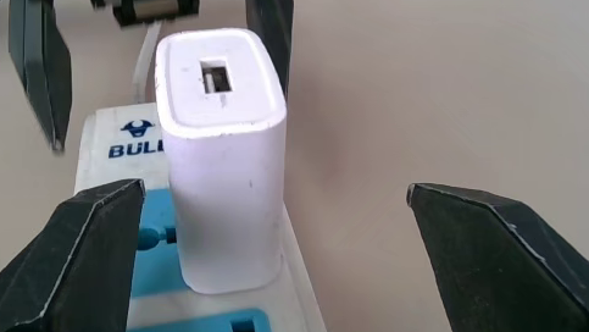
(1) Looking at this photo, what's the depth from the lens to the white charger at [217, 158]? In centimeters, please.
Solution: Maybe 8.8 cm.
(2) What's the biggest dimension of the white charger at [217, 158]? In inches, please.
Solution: 2.3 in, roughly.
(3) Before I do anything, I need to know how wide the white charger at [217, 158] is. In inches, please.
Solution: Something like 0.9 in.
